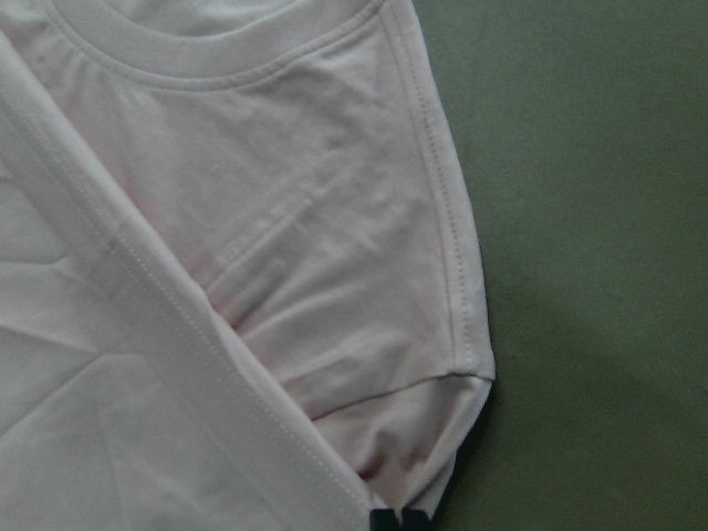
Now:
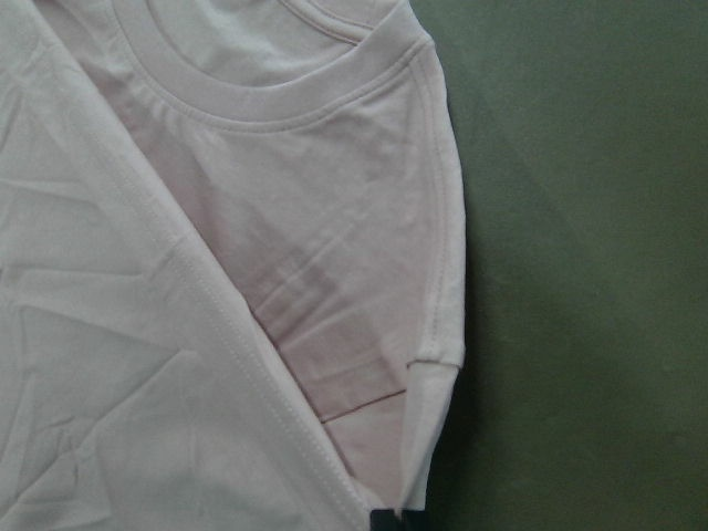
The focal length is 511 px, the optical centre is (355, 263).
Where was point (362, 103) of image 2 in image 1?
[322, 55]
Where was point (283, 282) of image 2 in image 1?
[223, 271]
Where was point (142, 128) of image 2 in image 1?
[56, 87]
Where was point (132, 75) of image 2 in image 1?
[46, 24]
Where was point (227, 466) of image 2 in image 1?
[151, 499]
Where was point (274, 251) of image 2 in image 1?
[214, 234]
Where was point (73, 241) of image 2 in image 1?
out of view
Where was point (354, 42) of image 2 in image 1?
out of view
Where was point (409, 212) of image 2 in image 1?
[378, 187]
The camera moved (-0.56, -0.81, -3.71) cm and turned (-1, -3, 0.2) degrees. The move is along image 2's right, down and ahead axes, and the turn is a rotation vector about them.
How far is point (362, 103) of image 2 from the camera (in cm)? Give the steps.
Match in image 1: (322, 55)
Lens distortion: small
Without the rotation = (322, 55) rotated by (1, 3, -0.2) degrees = (348, 45)
Disparity in y = 45 - 103 = -58 px
Pixels from centre = 45 - 263 = -218 px
Depth = (focal length * move down - pixels from centre * move ahead) / disparity = (511 * (-0.81) - (-218) * (-3.71)) / (-58) = (-413.91 - 808.78) / (-58) = -1222.69 / (-58) = 21.1 cm
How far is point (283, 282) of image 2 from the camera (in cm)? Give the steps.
Match in image 1: (223, 271)
Lens distortion: small
Without the rotation = (223, 271) rotated by (1, 3, -0.2) degrees = (251, 262)
Disparity in x = 251 - 283 = -32 px
Pixels from centre = 251 - 355 = -104 px
Depth = (focal length * move right - pixels from centre * move ahead) / disparity = (511 * (-0.56) - (-104) * (-3.71)) / (-32) = (-286.16 - 385.84) / (-32) = -672 / (-32) = 21.0 cm
